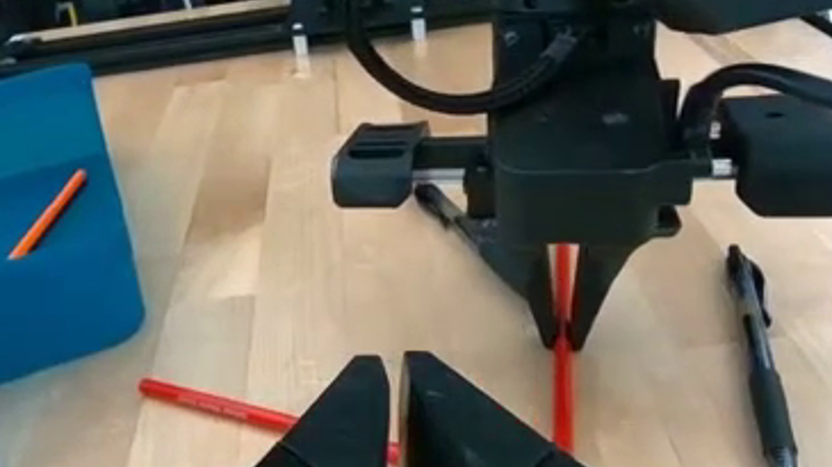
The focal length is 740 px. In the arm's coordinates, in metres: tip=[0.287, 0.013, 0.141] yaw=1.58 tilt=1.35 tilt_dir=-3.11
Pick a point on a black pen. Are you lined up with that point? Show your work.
Black pen: pixel (746, 276)
Spot straight below the gripper: below the picture
Gap right in the picture ≈ 0.164 m
Gap up in the picture ≈ 0.194 m
Picture right, in the arm's axes = (cos(yaw), sin(yaw)) = (cos(1.58), sin(1.58)) = (-0.009, 1.000)
Picture up, in the arm's axes = (-sin(yaw), cos(yaw)) = (-1.000, -0.009)
Move = gap right × picture right + gap up × picture up = 0.164 × (-0.009, 1.000) + 0.194 × (-1.000, -0.009) = (-0.195, 0.162) m
Target = tip + move = (0.287, 0.013) + (-0.195, 0.162) = (0.092, 0.175) m
Distance to move = √((-0.195)² + 0.162²) = 0.254 m
Lined up (within 0.02 m)? 0.254 ≥ 0.02, so no
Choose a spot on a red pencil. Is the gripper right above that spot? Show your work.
Red pencil: pixel (215, 406)
Spot straight below the gripper: below the picture
Gap right in the picture ≈ -0.079 m
Gap up in the picture ≈ 0.154 m
Picture right, in the arm's axes = (cos(yaw), sin(yaw)) = (cos(1.58), sin(1.58)) = (-0.009, 1.000)
Picture up, in the arm's axes = (-sin(yaw), cos(yaw)) = (-1.000, -0.009)
Move = gap right × picture right + gap up × picture up = -0.079 × (-0.009, 1.000) + 0.154 × (-1.000, -0.009) = (-0.153, -0.080) m
Target = tip + move = (0.287, 0.013) + (-0.153, -0.080) = (0.134, -0.067) m
Distance to move = √((-0.153)² + (-0.080)²) = 0.173 m
Lined up (within 0.02 m)? 0.173 ≥ 0.02, so no
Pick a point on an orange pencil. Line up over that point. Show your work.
Orange pencil: pixel (37, 231)
Spot straight below the gripper: below the picture
Gap right in the picture ≈ -0.206 m
Gap up in the picture ≈ 0.308 m
Picture right, in the arm's axes = (cos(yaw), sin(yaw)) = (cos(1.58), sin(1.58)) = (-0.009, 1.000)
Picture up, in the arm's axes = (-sin(yaw), cos(yaw)) = (-1.000, -0.009)
Move = gap right × picture right + gap up × picture up = -0.206 × (-0.009, 1.000) + 0.308 × (-1.000, -0.009) = (-0.306, -0.209) m
Target = tip + move = (0.287, 0.013) + (-0.306, -0.209) = (-0.019, -0.196) m
Distance to move = √((-0.306)² + (-0.209)²) = 0.371 m
Already lined up (within 0.02 m)? 0.371 ≥ 0.02, so no
